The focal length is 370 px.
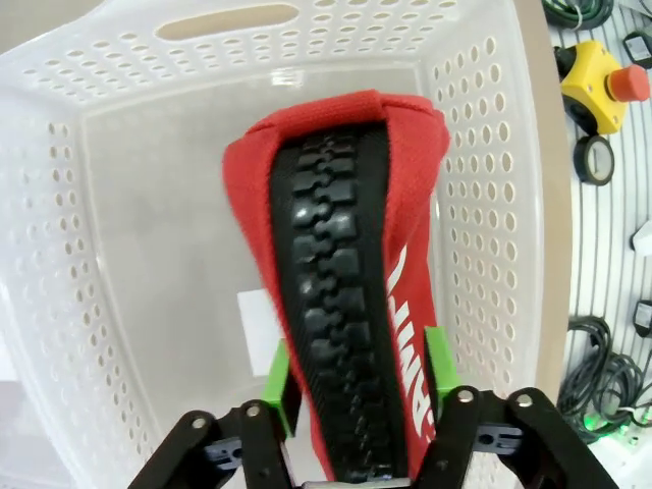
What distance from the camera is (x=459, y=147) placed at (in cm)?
15.9

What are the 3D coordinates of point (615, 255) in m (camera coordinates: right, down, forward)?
(0.379, 0.006, 0.379)

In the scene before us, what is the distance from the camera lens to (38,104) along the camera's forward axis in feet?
0.403

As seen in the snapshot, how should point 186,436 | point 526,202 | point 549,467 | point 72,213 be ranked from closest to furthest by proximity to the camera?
point 549,467
point 186,436
point 526,202
point 72,213

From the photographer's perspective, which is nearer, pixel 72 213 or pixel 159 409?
pixel 72 213

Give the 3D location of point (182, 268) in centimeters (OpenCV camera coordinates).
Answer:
(-7.5, 0.9, 18.3)

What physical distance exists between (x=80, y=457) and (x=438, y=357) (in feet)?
0.545

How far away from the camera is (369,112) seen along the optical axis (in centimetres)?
9.6

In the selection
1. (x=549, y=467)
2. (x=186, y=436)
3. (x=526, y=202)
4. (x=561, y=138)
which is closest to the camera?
(x=549, y=467)

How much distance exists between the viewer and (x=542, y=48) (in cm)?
18.3

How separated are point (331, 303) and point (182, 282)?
0.410ft

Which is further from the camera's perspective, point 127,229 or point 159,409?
point 159,409

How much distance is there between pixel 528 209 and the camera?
12.3cm

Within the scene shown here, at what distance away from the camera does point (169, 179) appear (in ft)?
0.569

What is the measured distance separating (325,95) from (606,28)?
449 mm

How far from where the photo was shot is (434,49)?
6.19 inches

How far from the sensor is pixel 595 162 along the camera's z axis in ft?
1.084

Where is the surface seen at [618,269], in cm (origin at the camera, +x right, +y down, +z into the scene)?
(39.1, 2.6, 38.5)

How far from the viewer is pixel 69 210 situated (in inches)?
6.06

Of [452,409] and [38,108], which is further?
[38,108]

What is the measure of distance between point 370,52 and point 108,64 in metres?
0.121

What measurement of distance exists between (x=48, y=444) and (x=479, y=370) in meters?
0.299
